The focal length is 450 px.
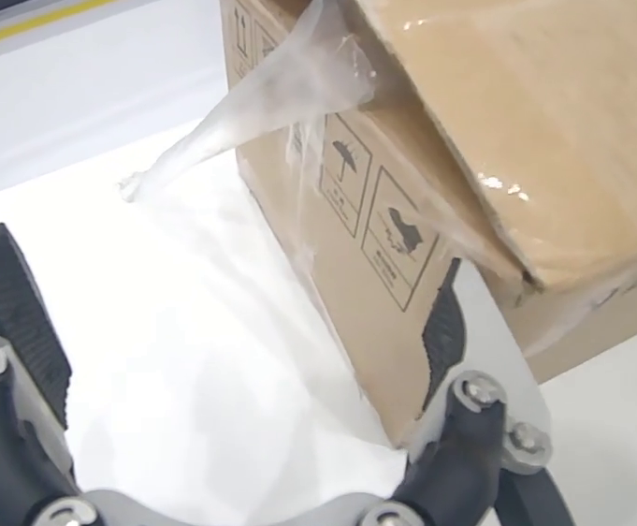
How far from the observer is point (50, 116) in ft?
4.290

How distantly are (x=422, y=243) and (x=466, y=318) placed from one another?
0.046 metres

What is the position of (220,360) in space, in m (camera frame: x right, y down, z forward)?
(-0.059, 0.060, 0.269)

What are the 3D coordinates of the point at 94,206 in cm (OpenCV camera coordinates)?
(-17.6, -4.5, 32.8)

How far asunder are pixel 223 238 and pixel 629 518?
271 millimetres

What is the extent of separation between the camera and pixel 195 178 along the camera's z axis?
34.9 cm

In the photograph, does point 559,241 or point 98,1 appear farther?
point 98,1

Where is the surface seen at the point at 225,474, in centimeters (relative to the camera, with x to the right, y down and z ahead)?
(-4.8, 11.2, 23.5)

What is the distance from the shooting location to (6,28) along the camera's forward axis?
158.8cm

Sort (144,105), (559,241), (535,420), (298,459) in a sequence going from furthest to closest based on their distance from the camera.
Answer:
(144,105) > (298,459) > (559,241) > (535,420)

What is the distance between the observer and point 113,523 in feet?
0.195

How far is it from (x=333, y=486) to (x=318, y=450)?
0.018 metres

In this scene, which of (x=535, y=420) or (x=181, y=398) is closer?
(x=535, y=420)

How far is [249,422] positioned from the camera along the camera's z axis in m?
0.251

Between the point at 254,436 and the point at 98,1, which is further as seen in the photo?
the point at 98,1

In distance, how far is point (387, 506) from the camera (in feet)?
0.214

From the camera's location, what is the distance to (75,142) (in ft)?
4.075

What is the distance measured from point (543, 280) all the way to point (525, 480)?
4.9 centimetres

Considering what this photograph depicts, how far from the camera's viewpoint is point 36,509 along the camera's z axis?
0.061 meters

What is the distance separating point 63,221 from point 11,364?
11.08 inches

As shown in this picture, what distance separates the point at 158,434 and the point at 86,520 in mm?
203

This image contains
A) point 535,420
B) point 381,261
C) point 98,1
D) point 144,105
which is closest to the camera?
point 535,420

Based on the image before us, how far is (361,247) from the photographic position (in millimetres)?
195
